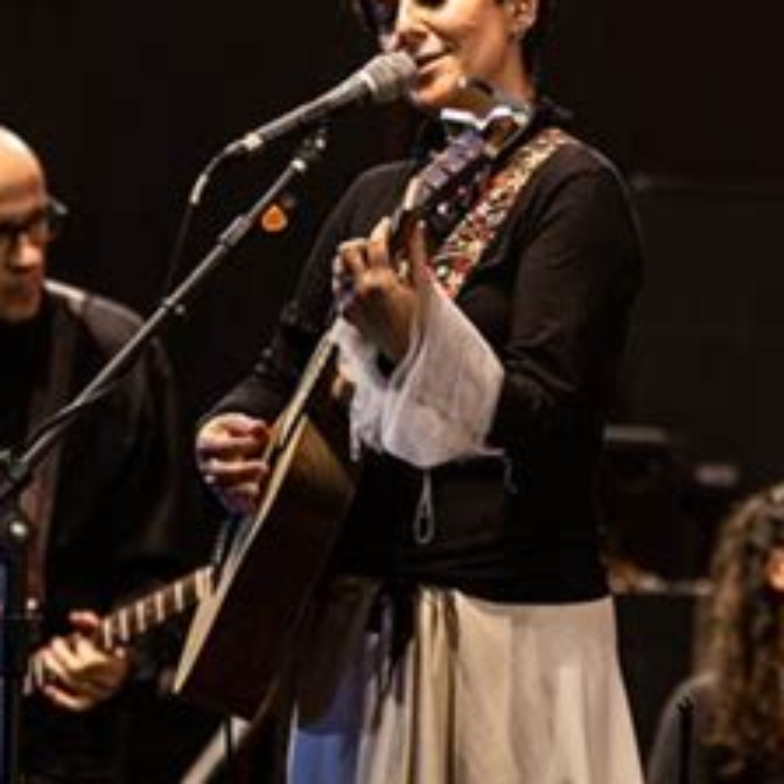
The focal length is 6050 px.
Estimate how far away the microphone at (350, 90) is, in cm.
635.1
